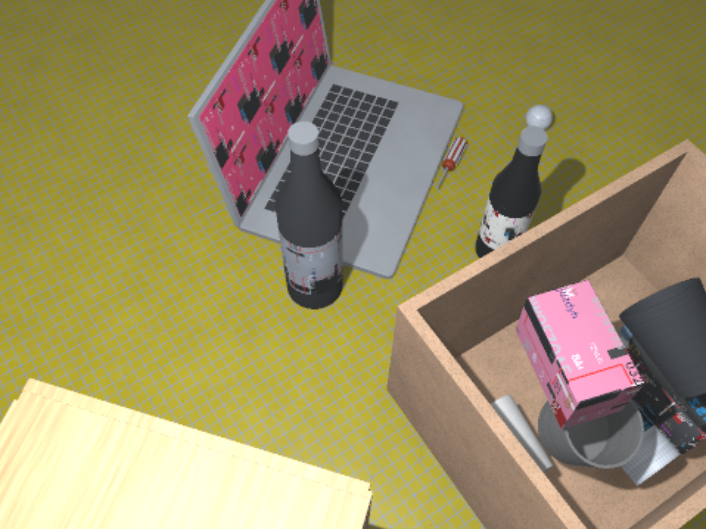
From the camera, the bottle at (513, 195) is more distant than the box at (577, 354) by 184 mm.
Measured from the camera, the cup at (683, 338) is 668 mm away.
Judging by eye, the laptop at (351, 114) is 1107 mm from the camera.
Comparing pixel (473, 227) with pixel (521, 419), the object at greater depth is pixel (473, 227).
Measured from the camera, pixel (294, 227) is 785 mm away.
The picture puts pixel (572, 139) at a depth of 1101 mm.
